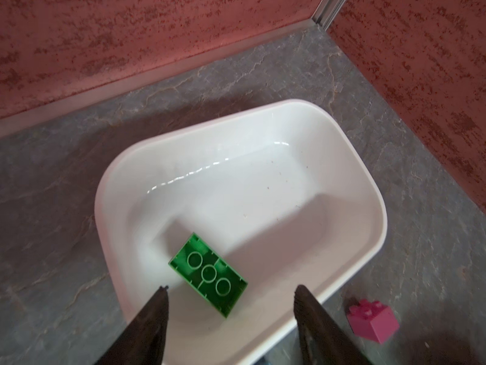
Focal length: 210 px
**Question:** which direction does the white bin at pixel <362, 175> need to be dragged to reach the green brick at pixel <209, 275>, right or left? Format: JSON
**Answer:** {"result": "left"}

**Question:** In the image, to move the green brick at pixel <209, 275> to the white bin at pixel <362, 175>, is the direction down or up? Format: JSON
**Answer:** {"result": "up"}

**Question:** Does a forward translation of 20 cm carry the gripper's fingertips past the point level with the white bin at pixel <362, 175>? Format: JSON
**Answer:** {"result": true}

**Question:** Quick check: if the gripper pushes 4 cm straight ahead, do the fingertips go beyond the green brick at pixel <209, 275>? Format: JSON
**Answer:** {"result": false}

